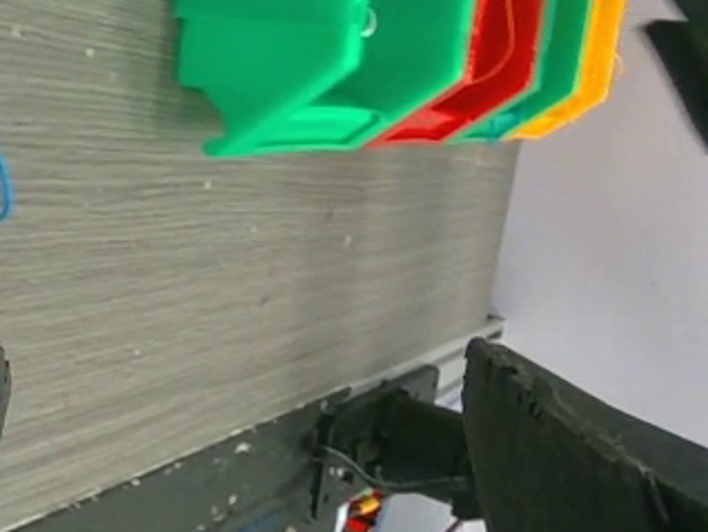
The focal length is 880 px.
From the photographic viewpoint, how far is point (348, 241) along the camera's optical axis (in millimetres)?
519

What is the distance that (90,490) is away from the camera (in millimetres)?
343

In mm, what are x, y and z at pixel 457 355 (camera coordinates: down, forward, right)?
(78, 784, 89)

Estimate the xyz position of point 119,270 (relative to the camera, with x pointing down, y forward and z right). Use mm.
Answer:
(2, 329, -90)

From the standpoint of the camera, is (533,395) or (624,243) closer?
(533,395)

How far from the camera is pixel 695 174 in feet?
2.686

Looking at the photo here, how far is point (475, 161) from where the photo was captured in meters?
0.708

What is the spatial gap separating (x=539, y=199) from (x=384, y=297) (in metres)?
0.332

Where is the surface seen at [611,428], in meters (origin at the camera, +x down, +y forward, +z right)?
(0.019, 0.104, 0.029)

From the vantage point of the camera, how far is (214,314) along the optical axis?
40.0 centimetres

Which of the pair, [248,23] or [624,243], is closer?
[248,23]

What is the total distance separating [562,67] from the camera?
60.6 centimetres

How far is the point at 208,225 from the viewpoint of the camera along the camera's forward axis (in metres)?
0.379

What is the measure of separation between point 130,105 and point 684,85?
1.106 ft

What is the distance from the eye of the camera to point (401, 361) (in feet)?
2.156

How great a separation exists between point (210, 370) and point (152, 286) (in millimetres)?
72

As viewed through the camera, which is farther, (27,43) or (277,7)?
(277,7)

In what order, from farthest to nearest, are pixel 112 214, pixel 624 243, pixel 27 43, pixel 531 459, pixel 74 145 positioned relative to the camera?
pixel 624 243, pixel 112 214, pixel 74 145, pixel 27 43, pixel 531 459

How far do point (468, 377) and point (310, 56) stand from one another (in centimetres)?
17.5

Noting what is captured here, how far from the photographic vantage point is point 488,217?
778mm

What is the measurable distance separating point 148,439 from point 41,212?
129 millimetres

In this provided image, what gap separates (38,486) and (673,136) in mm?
679

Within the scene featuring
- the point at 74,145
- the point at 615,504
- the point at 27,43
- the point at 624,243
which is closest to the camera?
the point at 615,504
